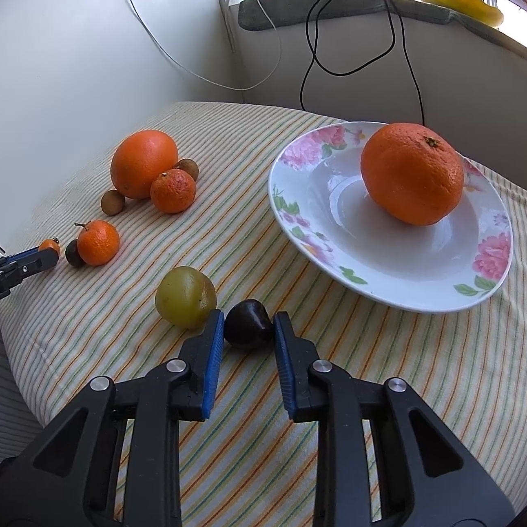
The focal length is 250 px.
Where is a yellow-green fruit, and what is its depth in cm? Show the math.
Location: (185, 296)
Edge pixels: (169, 322), (202, 273)
Apparent size = sqrt((202 - 169)^2 + (322 - 273)^2) = 59 px
Actual size ≈ 3.1 cm
Distance = focal length * actual size / apparent size = 250 * 3.1 / 59 = 13.1 cm
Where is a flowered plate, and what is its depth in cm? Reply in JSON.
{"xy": [450, 264], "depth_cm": 11.3}
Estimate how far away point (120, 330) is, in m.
0.142
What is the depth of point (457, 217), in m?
0.132
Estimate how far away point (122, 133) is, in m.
0.368
